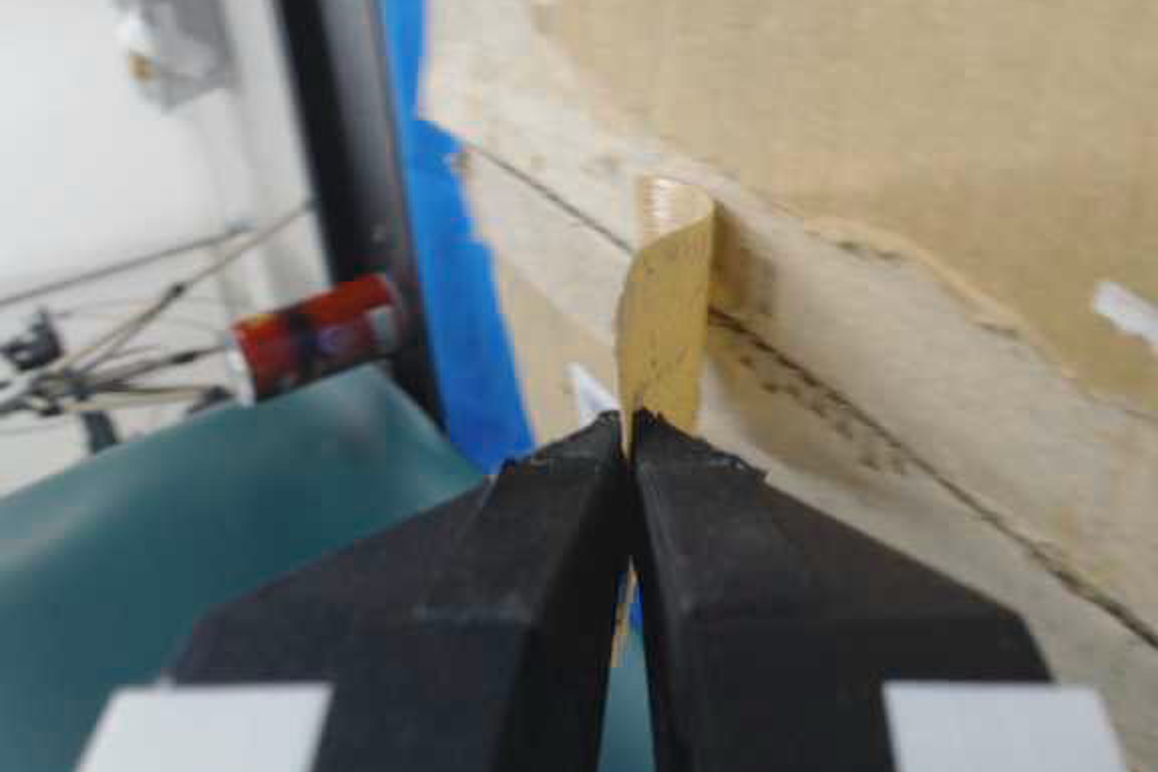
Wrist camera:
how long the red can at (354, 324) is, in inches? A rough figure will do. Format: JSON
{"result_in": 4}
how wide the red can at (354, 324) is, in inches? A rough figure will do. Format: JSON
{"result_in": 2}
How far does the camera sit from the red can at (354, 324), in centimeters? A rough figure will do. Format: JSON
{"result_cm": 81}
